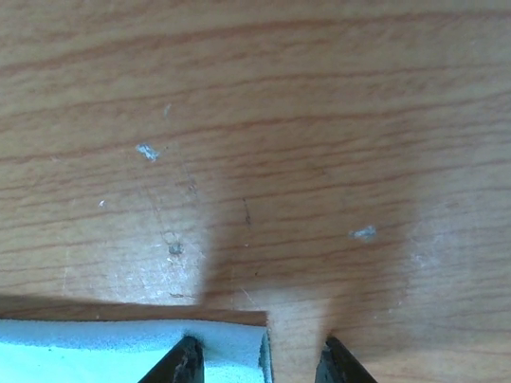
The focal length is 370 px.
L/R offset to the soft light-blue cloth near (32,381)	Left 2.7 in.
